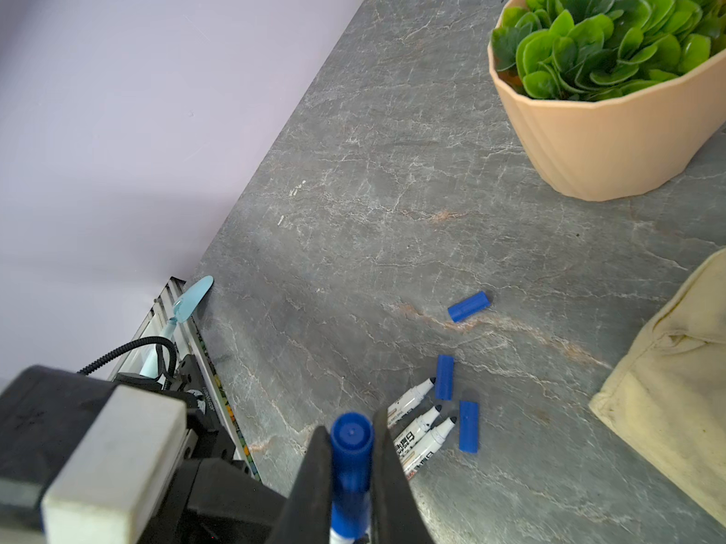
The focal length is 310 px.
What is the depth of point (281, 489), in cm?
33.1
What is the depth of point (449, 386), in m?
0.261
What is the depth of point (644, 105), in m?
0.151
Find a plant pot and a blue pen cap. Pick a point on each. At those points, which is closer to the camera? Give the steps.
Plant pot: pixel (606, 148), depth ≈ 18.4 cm
Blue pen cap: pixel (477, 302), depth ≈ 26.8 cm
Comparison: 18.4 < 26.8
Closer: plant pot
